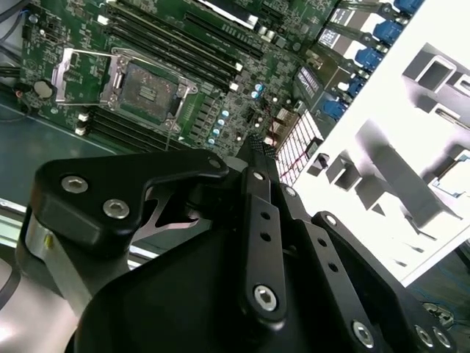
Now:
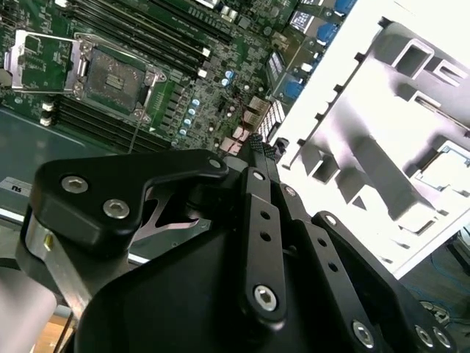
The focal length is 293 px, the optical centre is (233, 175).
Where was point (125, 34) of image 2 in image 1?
[160, 49]
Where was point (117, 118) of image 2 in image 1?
[148, 127]
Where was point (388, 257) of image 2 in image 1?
[402, 261]
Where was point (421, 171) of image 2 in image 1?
[438, 179]
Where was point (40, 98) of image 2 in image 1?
[75, 109]
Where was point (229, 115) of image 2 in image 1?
[257, 125]
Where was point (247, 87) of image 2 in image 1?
[275, 99]
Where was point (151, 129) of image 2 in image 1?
[180, 138]
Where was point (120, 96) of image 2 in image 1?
[152, 107]
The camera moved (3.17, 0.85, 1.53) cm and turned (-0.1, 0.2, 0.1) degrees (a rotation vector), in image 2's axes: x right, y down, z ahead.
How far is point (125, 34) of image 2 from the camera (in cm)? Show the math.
Same point in image 1: (160, 49)
Lens distortion: small
With the camera's turn undone = (160, 49) rotated by (0.1, -0.2, -0.1) degrees = (159, 48)
Disparity in x = 159 - 125 = 34 px
Pixels from centre = 159 - 233 = -74 px
Depth = (focal length * move right - pixels from centre * move ahead) / disparity = (293 * 3.17 - (-74) * 1.53) / 34 = (928.81 - (-113.22)) / 34 = 1042.03 / 34 = 30.6 cm
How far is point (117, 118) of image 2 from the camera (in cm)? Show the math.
Same point in image 1: (148, 127)
Lens distortion: small
With the camera's turn undone = (148, 127) rotated by (0.1, -0.2, -0.1) degrees = (147, 127)
Disparity in x = 147 - 117 = 30 px
Pixels from centre = 147 - 233 = -86 px
Depth = (focal length * move right - pixels from centre * move ahead) / disparity = (293 * 3.17 - (-86) * 1.53) / 30 = (928.81 - (-131.58)) / 30 = 1060.39 / 30 = 35.3 cm
